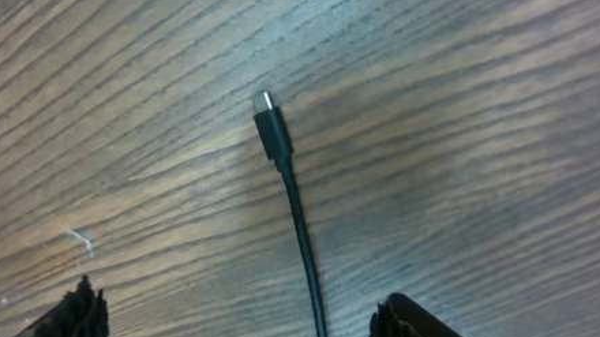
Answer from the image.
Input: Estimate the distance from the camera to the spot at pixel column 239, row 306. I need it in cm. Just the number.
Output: 20.4
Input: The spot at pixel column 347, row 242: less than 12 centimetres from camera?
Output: no
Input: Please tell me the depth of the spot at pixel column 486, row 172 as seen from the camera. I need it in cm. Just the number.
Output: 18.4
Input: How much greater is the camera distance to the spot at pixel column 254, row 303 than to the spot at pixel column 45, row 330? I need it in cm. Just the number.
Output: 13.4
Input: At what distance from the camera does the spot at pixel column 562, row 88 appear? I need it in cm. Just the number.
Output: 17.6
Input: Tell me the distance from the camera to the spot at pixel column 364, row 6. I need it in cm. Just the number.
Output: 17.5
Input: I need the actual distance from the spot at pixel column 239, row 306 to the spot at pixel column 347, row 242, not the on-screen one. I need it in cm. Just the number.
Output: 5.8
